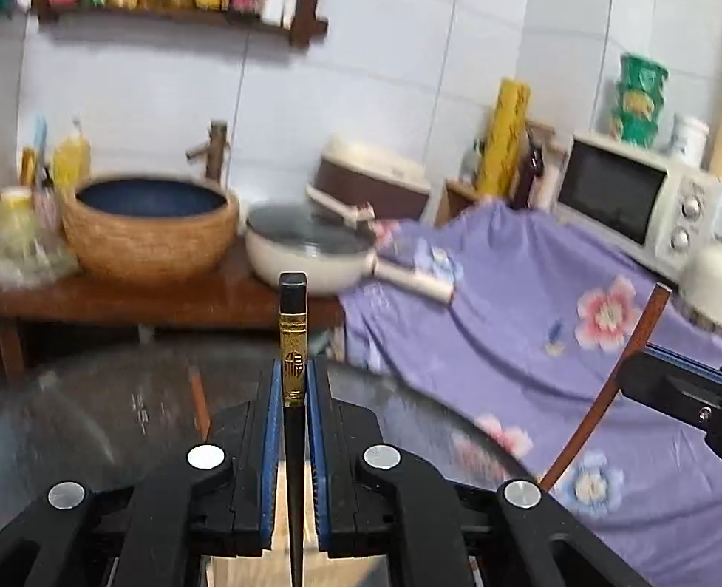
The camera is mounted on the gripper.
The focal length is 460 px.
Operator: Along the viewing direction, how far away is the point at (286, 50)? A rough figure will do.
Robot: 42 in
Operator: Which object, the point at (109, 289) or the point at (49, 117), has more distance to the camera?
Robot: the point at (49, 117)
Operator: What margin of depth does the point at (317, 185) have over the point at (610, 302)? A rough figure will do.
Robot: 11 in
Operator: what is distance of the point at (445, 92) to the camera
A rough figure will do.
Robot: 51 in
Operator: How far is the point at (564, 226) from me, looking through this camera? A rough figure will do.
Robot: 43 in
